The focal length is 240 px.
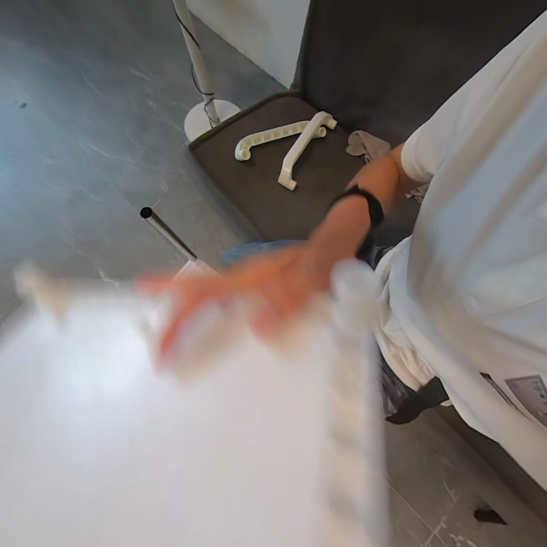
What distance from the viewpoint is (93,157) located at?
111.5 centimetres

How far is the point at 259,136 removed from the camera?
2.291ft

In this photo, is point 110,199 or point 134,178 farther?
point 134,178

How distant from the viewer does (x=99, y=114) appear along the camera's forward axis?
1111 millimetres

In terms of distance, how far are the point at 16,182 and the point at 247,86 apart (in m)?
1.17

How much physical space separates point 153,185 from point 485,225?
122.0 cm

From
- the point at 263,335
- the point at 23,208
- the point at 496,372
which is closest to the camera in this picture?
the point at 263,335

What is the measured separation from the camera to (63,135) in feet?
3.52

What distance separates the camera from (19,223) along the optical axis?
106.8cm

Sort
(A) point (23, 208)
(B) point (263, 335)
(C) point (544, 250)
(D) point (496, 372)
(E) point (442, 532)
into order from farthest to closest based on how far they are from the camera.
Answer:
(A) point (23, 208) > (E) point (442, 532) > (D) point (496, 372) > (C) point (544, 250) > (B) point (263, 335)

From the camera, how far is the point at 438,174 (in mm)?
260

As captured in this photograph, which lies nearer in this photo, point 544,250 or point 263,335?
point 263,335

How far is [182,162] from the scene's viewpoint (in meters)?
1.13

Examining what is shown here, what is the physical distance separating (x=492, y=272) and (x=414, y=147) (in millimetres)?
175

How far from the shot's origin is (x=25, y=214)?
1071 mm

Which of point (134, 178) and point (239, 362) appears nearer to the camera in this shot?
point (239, 362)

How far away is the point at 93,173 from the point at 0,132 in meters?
0.39

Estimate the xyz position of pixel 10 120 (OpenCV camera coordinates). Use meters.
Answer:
(-1.173, -0.682, 1.066)

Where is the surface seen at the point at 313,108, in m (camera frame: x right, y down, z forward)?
(0.141, -0.584, 0.845)

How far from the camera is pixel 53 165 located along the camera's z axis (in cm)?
108.2

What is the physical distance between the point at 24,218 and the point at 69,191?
24.9cm

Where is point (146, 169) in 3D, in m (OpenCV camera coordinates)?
(-0.596, -0.487, 1.121)

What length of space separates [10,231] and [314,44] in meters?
1.42
